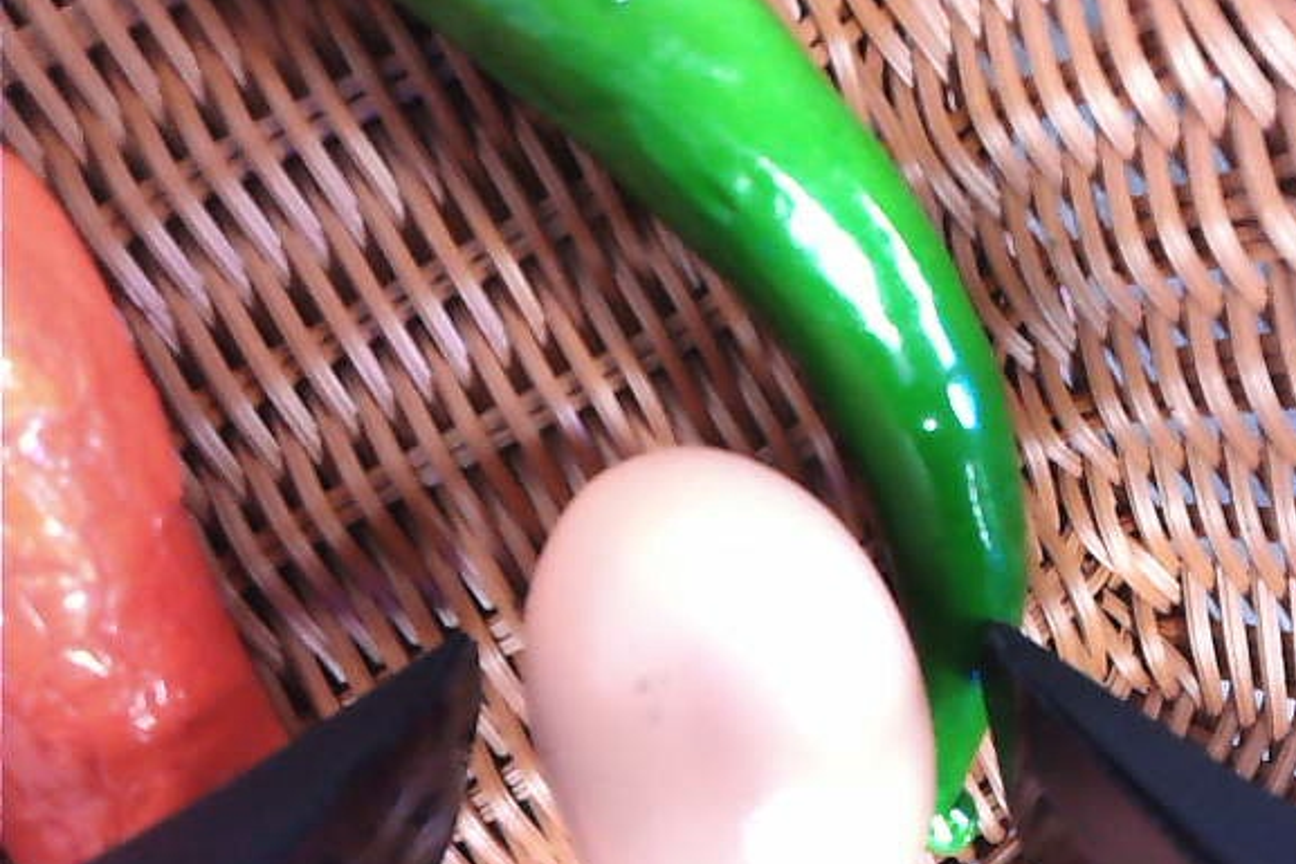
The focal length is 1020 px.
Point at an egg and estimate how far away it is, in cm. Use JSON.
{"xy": [731, 703], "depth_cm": 10.2}
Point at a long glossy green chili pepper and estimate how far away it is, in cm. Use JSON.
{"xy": [764, 209], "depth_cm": 10.8}
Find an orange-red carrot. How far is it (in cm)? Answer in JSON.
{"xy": [104, 568], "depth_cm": 10.0}
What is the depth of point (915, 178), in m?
0.14
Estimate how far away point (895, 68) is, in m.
0.13
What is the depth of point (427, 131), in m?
0.13
